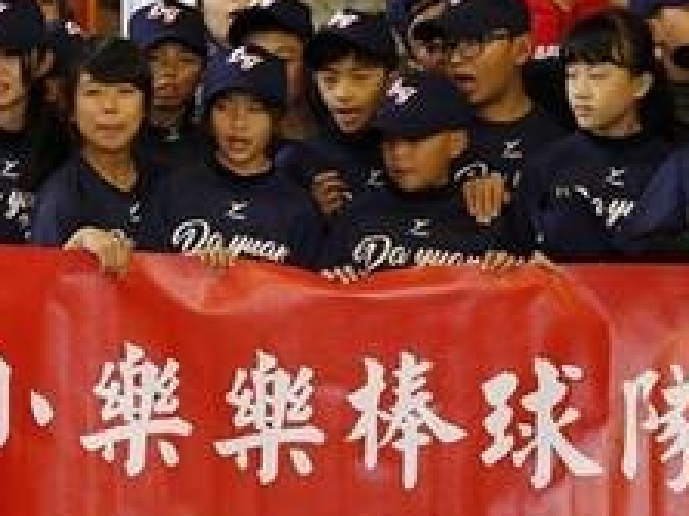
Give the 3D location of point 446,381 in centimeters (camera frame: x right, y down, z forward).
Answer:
(24, 29, 699)

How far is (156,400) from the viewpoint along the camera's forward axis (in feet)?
23.2

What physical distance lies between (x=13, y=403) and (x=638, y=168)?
1614mm

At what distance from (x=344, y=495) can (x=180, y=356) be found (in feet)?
1.68

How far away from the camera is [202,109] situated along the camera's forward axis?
734cm

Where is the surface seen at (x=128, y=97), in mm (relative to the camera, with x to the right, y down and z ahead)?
(-518, -385, 7069)

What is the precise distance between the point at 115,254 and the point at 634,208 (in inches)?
49.0

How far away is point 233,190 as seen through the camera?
7.15 meters

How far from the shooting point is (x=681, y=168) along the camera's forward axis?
22.7ft

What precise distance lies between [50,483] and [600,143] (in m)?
1.57

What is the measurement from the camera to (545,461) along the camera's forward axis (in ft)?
22.9

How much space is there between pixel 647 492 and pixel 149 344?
48.2 inches

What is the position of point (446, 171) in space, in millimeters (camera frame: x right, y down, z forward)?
(246, -208, 7128)

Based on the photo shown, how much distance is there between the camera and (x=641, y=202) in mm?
7049

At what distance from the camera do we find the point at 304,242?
714cm

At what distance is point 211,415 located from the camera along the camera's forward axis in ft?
23.2

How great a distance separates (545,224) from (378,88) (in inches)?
24.7

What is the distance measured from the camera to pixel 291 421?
7.04m
